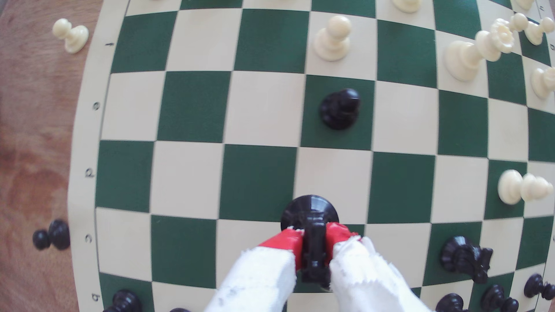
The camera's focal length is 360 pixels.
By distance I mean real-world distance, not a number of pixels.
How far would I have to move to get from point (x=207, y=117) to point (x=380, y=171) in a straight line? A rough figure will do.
roughly 0.09 metres

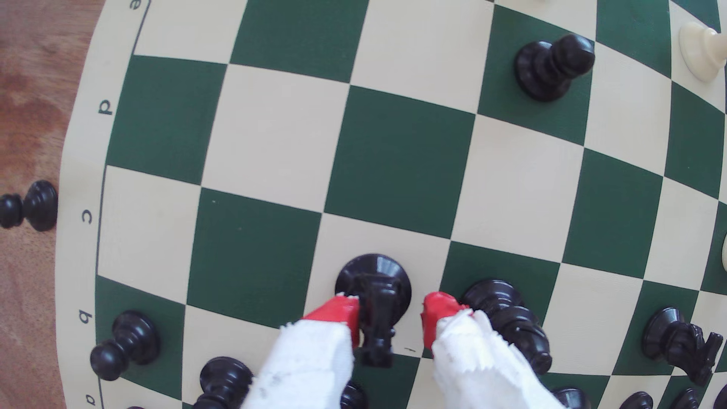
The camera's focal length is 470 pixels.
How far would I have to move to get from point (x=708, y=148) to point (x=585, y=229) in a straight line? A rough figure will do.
roughly 0.07 metres

